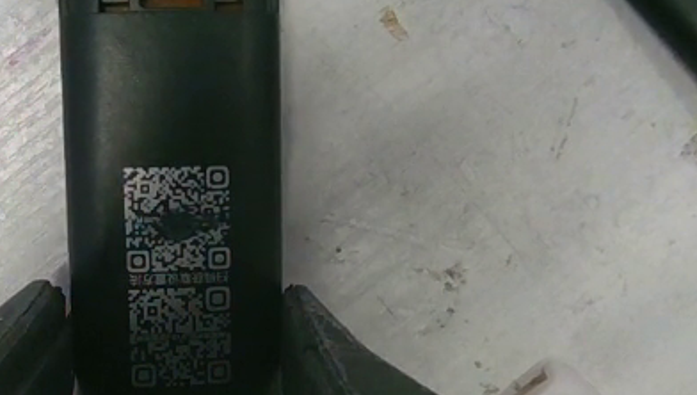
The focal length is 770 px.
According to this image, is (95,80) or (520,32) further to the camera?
(520,32)

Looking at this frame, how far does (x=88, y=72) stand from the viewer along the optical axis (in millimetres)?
129

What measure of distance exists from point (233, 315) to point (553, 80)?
0.254 ft

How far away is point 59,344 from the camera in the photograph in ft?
0.389

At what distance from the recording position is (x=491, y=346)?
0.541 ft

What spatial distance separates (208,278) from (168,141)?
0.026m

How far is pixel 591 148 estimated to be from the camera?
0.163 meters

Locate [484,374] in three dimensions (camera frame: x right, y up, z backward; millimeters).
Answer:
(27, -36, -165)

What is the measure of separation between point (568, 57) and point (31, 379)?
0.383 feet

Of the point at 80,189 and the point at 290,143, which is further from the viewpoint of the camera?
the point at 290,143

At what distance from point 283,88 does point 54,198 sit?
5.0cm

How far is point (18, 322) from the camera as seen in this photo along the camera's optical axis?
10.8cm

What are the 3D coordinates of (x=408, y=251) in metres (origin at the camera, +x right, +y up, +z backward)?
(0.011, -0.011, -0.159)

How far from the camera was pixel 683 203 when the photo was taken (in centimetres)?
16.8

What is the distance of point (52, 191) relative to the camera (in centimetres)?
14.4

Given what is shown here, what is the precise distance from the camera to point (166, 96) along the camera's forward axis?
131 mm

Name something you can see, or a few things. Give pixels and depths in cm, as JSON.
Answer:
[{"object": "black remote control", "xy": [175, 114], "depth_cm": 13.2}]
